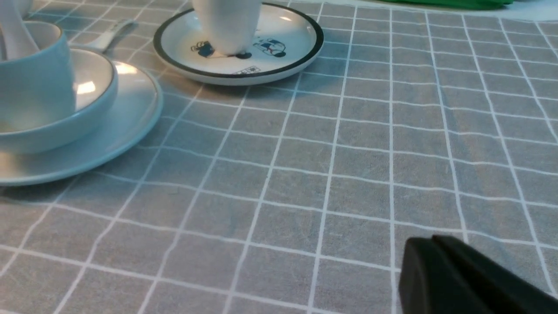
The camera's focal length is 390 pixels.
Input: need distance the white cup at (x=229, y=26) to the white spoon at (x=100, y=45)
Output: My estimate is 162 mm.
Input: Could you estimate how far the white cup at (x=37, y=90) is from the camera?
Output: I'd say 289 mm.
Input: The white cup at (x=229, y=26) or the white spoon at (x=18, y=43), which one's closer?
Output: The white spoon is nearer the lens.
